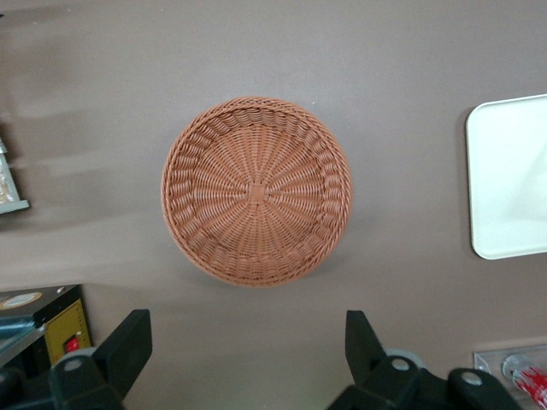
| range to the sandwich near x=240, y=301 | No sandwich in view. |
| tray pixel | x=508, y=178 |
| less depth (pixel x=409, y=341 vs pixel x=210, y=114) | Pixel x=210, y=114. |
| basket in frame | Yes. |
